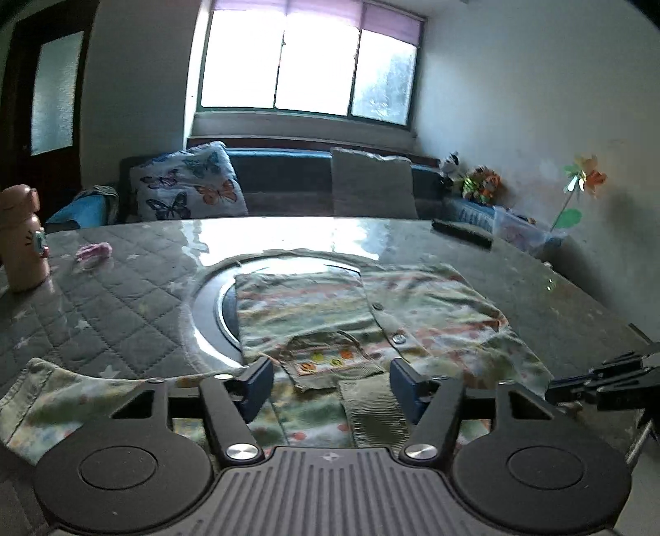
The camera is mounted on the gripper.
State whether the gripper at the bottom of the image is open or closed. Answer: It is open.
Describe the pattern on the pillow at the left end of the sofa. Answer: The pillow is white with butterflies printed on it in dark, blue and orange tones.
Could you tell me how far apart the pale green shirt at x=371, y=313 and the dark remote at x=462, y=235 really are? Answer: 47.7cm.
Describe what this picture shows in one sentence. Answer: A black gripper faces a pale, multicoloured printed garment spread on a table, with a blue sofa, cushions and a bright window behind it.
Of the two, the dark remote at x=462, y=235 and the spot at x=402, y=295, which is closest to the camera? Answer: The spot at x=402, y=295.
